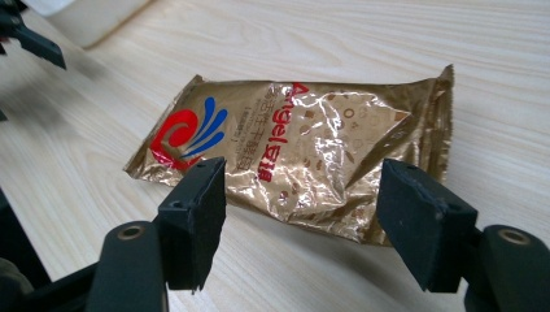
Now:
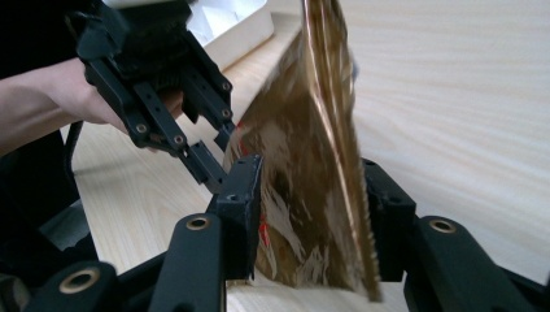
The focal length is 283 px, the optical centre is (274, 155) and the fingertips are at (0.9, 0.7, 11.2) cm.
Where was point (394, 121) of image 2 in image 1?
[339, 38]
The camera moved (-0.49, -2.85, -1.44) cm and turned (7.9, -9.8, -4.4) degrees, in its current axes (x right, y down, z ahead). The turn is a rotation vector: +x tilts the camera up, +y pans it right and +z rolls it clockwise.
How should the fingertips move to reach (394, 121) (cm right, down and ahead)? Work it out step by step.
Same point in image 1: (339, 38)
Lens distortion: small
With the camera's turn undone = (339, 38) rotated by (-7.9, 9.8, 4.4) degrees = (396, 83)
Parallax in y = 83 - 121 = -38 px
Pixels from centre = 83 - 155 = -72 px
Depth = (focal length × move down - pixels from centre × move ahead) / parallax = (283 × (-2.85) - (-72) × (-1.44)) / (-38) = (-806.55 - 103.68) / (-38) = -910.23 / (-38) = 24.0 cm
Right of the camera = (x - centre x) × depth / focal length = (394 - 274) × 24.0 / 283 = 10.2 cm
Down from the camera = (y - centre y) × depth / focal length = (121 - 155) × 24.0 / 283 = -2.9 cm
Offset = (right, down, depth) - fingertips = (10.2, -2.9, 24.0) - (0.9, 0.7, 11.2) = (9.3, -3.6, 12.8) cm
Between the fingers? no
